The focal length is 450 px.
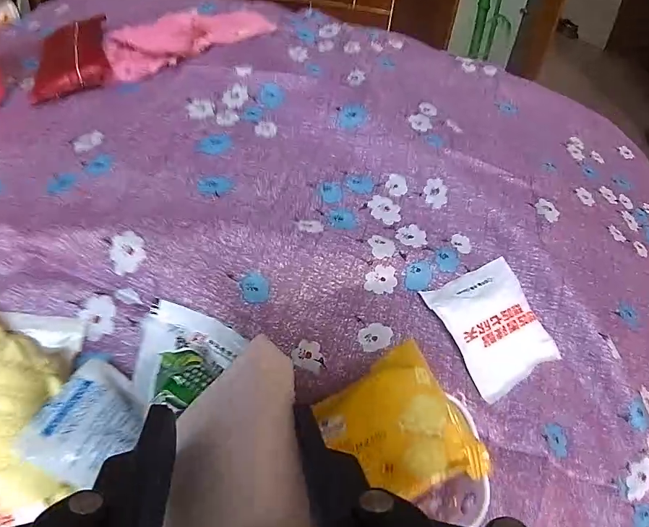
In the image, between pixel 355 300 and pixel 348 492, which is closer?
pixel 348 492

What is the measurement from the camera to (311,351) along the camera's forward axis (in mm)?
225

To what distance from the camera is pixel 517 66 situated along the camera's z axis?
105.2cm

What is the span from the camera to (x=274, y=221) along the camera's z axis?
10.94 inches

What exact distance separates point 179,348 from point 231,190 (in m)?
0.13

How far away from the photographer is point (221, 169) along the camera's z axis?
303 millimetres

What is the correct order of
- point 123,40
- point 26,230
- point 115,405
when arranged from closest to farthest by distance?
point 115,405, point 26,230, point 123,40

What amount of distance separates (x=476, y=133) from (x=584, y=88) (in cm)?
292.2

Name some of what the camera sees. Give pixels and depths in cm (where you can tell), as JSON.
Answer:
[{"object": "yellow snack bag", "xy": [399, 429], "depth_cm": 15.1}, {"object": "pink cloth", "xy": [182, 32], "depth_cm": 38.1}, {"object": "white sachet", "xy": [493, 328], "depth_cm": 24.6}, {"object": "red pouch", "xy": [74, 61], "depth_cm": 34.7}, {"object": "soft white tissue pack", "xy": [240, 450]}]

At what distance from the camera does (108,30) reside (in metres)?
0.41

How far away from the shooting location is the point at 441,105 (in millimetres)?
407

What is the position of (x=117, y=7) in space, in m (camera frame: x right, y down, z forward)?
(-0.246, -0.342, 0.462)

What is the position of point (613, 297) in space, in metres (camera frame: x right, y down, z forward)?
(0.227, 0.020, 0.292)

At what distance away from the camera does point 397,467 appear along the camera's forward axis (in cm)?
14.2

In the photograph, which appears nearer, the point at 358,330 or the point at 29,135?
the point at 358,330

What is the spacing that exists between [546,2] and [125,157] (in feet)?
3.49

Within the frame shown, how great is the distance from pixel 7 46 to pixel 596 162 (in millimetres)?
708

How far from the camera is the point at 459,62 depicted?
47.1 cm
